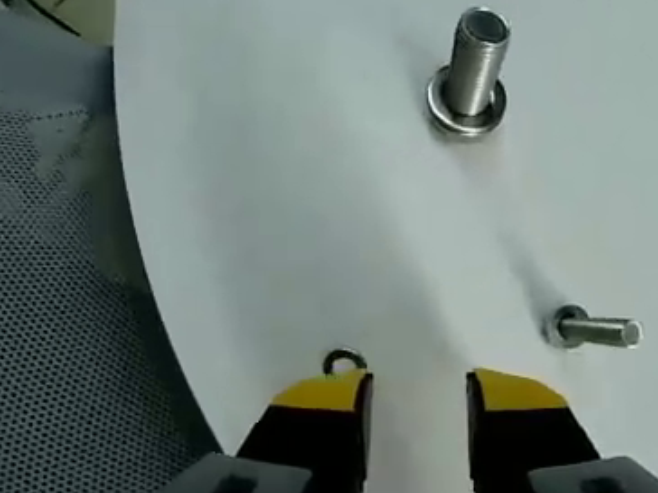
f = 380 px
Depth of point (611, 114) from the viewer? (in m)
0.153 m
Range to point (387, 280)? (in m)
0.166 m
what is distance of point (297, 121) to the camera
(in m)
0.186 m
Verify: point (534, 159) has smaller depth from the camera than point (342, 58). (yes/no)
yes
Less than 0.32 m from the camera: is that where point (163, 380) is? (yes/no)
yes
